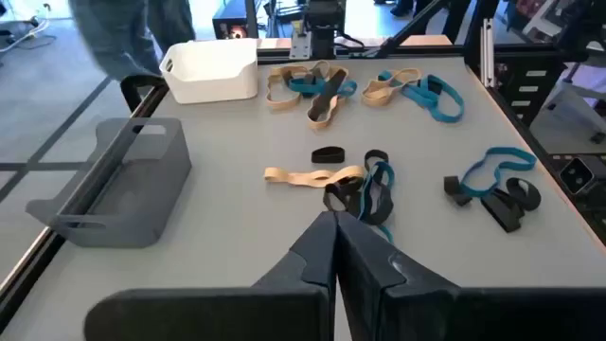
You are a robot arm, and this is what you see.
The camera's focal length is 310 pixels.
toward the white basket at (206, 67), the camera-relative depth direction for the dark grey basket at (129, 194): farther
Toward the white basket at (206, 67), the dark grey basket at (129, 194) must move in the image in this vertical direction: up.
